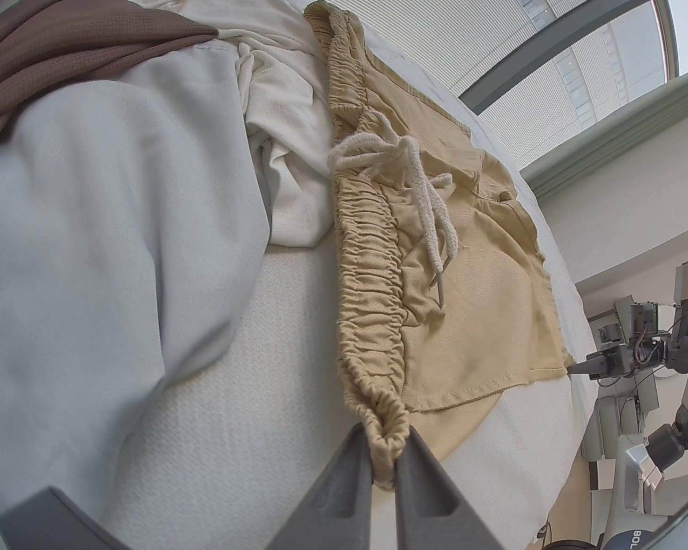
is the camera less than 4 centimetres away from the surface at [226, 330]
No.
If you measured straight from the surface at [375, 298] to the surface at [243, 385] with a ruler, what would you get? (in cm)
6.2
What's the 3D distance the surface at [520, 150] to the surface at [226, 330]? (in cm)
199.2
Estimate how far from the lens the surface at [395, 350] is. (in cm)
9.0
